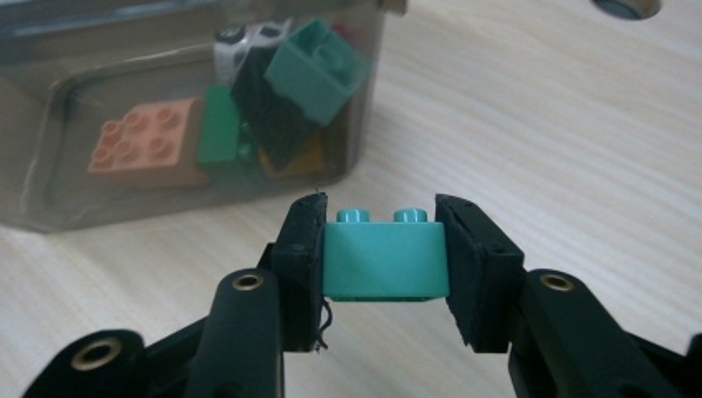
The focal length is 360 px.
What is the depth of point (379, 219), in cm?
19.4
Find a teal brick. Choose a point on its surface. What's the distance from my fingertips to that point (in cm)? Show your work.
Where the fingertips would meet: pixel (378, 220), depth ≈ 11.2 cm
Teal brick: pixel (384, 257), depth ≈ 8.8 cm
Ahead = object depth − fingertip depth = 8.8 − 11.2 = -2.4 cm
Right of the fingertips ≈ 0.0 cm
Down from the fingertips ≈ 0.8 cm
Total distance = √(ahead² + right² + down²) = √((-2.4)² + 0.0² + 0.8²) = 2.5 cm
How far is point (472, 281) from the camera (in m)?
0.074
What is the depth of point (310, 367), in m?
0.164
